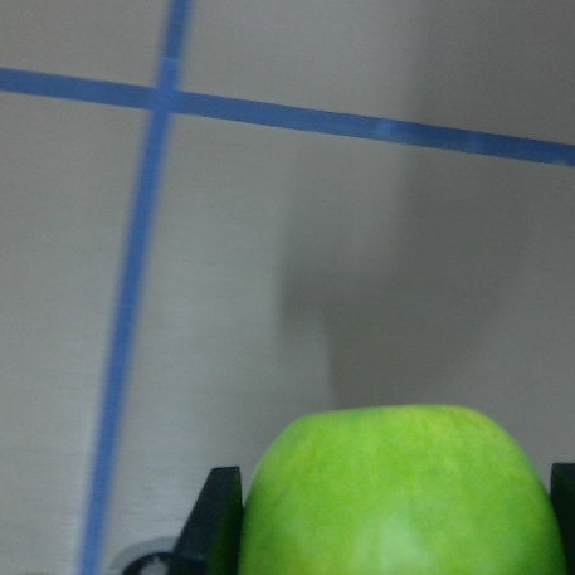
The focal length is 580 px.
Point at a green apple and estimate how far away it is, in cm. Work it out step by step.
Pixel: (401, 490)
Endpoints: (251, 490), (544, 490)
Size in the image = 544 - 251 = 293 px
Physical size ≈ 7.8 cm
Distance from the camera = focal length * physical size / size in the image = 580 * 7.8 / 293 = 15.4 cm
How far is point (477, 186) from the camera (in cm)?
25.9
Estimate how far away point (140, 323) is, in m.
0.255
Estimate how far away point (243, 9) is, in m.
0.247
